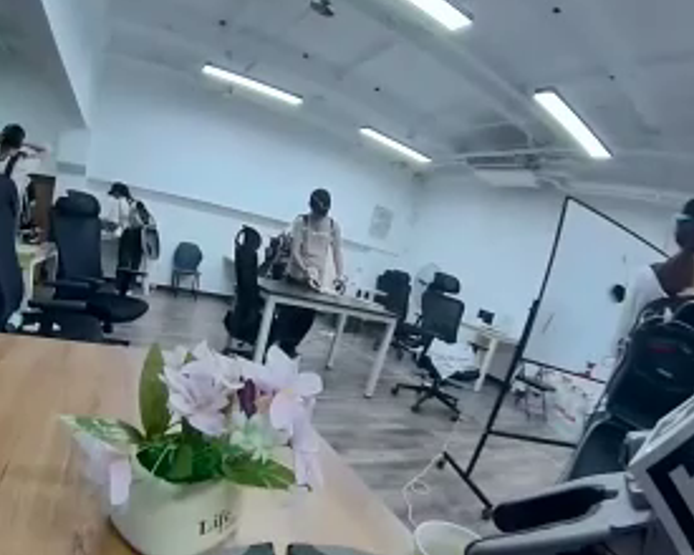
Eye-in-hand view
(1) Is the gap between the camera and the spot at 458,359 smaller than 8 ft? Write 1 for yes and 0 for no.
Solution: 0
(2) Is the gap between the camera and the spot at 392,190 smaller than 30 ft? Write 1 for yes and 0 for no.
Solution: 1
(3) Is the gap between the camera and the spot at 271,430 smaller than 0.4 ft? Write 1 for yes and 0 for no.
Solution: 0
